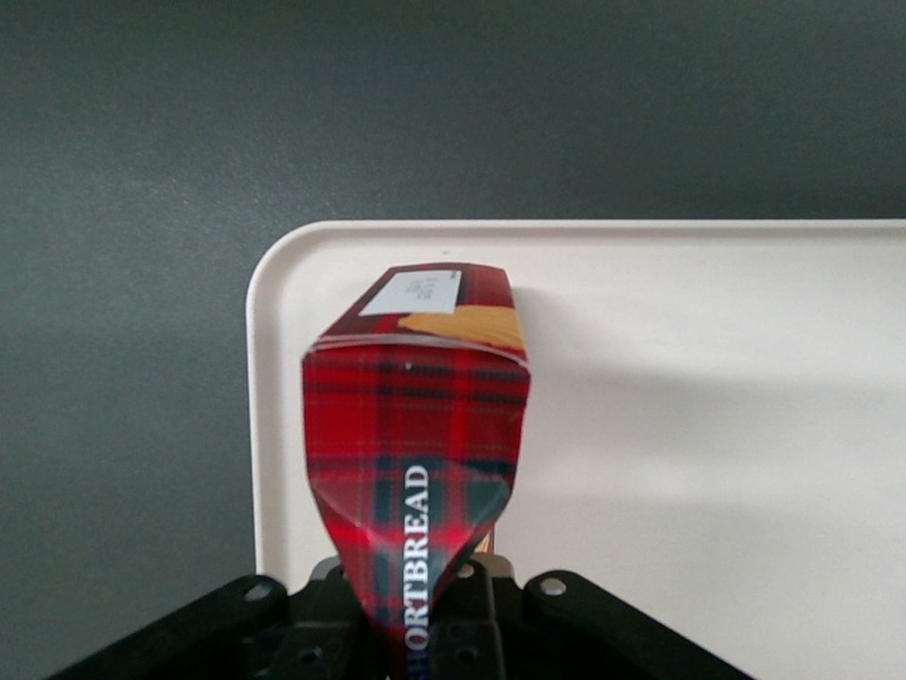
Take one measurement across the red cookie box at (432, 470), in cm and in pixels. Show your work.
True size ≈ 3.7 cm
Opposite edges: (308, 475), (516, 468)
Size in the image = √((516 - 308)² + (475 - 468)²) = 208 px
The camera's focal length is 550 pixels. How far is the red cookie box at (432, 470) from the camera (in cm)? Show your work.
Distance = focal length · true size / size in the image = 550 · 3.7 / 208 = 9.8 cm
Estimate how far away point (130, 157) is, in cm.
21.9
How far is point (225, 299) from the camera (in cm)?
22.3
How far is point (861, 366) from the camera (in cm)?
22.2
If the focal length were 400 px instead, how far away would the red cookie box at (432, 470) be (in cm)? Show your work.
Distance = focal length · true size / size in the image = 400 · 3.7 / 208 = 7.1 cm
